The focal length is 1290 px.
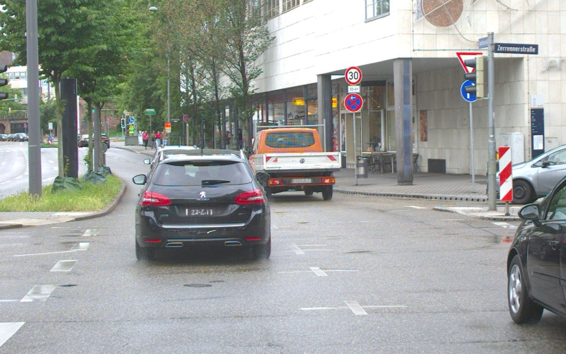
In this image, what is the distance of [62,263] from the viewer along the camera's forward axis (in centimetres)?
1691

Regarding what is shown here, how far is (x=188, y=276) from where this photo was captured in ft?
51.2

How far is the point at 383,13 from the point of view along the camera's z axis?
41.2 meters

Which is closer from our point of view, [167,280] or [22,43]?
[167,280]

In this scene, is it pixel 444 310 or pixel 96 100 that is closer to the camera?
pixel 444 310

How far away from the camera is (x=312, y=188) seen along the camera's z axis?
34.2 meters

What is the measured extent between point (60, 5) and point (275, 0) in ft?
115

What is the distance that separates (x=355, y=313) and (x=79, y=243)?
9258 millimetres

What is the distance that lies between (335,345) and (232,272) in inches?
233

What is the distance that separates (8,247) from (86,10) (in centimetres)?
1444

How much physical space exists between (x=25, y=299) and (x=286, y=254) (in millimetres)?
5516

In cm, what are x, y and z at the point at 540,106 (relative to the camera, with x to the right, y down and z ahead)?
(745, -202, 3731)

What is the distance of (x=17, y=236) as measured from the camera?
2207 centimetres

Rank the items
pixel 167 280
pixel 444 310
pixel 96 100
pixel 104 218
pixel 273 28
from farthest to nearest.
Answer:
pixel 273 28, pixel 96 100, pixel 104 218, pixel 167 280, pixel 444 310

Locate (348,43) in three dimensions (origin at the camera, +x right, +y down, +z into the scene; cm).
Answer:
(232, -468, 4555)

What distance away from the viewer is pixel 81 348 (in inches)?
404

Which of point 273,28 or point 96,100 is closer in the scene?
point 96,100

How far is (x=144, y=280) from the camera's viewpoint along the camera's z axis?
15.2 metres

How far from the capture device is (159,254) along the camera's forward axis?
53.4 feet

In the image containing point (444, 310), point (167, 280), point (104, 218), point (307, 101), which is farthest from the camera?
point (307, 101)

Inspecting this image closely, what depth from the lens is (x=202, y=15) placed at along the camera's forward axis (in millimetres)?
71075

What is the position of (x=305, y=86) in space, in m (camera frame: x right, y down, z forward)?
(1.03, -4.16, 59.33)

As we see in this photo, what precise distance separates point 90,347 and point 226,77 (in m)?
62.2
